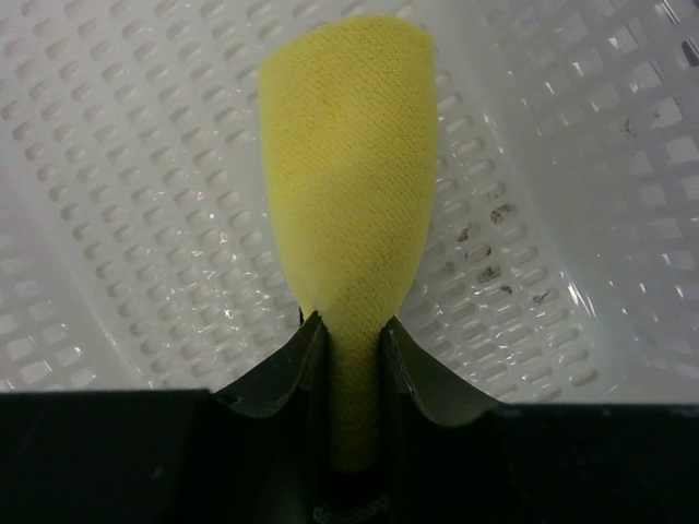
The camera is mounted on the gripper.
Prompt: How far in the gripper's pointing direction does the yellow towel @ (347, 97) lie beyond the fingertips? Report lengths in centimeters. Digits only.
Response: 3.3

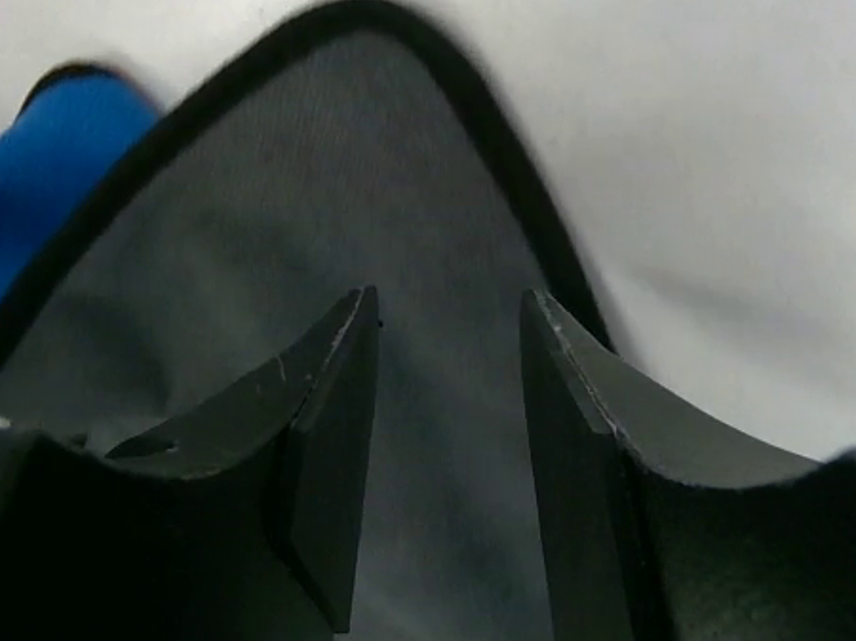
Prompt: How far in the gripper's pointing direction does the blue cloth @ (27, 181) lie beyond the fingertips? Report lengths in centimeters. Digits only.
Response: 6.6

